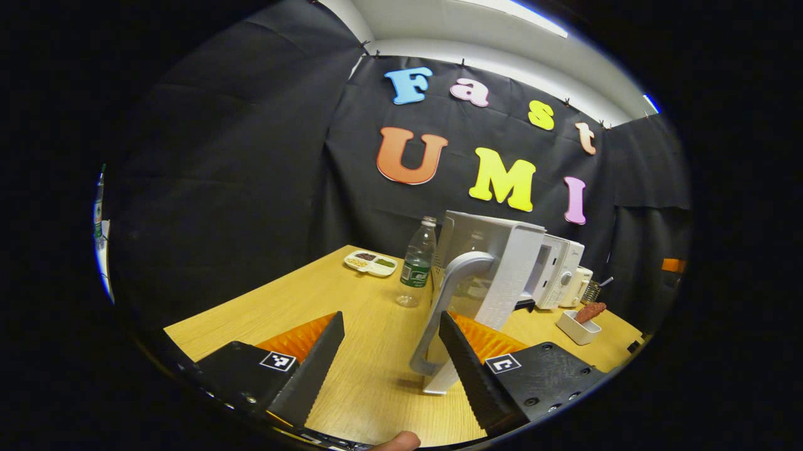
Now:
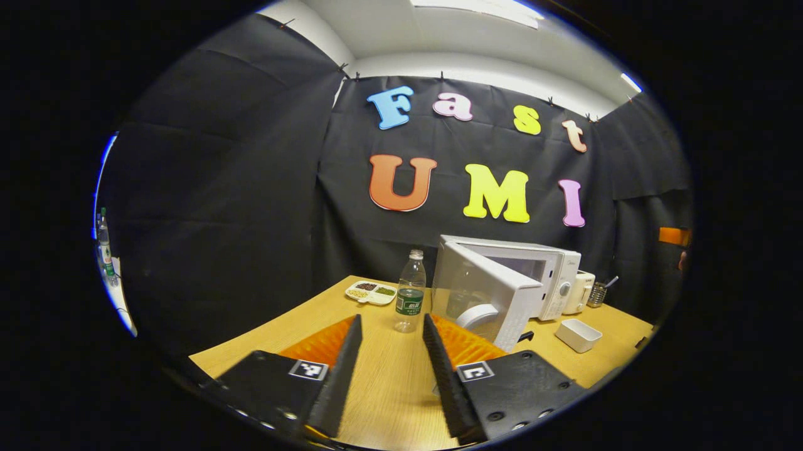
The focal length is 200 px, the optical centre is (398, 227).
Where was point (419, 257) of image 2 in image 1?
[431, 223]
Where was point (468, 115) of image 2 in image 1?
[484, 102]
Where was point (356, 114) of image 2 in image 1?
[371, 87]
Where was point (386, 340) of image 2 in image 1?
[388, 314]
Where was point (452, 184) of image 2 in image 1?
[461, 164]
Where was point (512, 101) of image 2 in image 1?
[530, 96]
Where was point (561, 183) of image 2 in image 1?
[566, 179]
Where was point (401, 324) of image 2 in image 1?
[402, 298]
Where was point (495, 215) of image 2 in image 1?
[500, 200]
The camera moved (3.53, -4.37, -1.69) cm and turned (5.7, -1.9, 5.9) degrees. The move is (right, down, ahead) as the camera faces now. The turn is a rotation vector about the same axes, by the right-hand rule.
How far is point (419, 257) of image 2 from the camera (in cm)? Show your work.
Same point in image 1: (431, 223)
Lens distortion: small
Without the rotation = (431, 223) rotated by (-5.7, 1.9, -5.9) degrees = (438, 239)
Parallax in x = 438 - 419 = 19 px
Pixels from centre = 438 - 398 = 40 px
Depth = (focal length × move right - pixels from centre × move ahead) / parallax = (200 × 3.53 - 40 × (-1.69)) / 19 = (706 - (-67.6)) / 19 = 773.6 / 19 = 40.7 cm
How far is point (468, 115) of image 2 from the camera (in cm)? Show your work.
Same point in image 1: (484, 102)
Lens distortion: too large to triangulate
Depth ≈ 87.5 cm
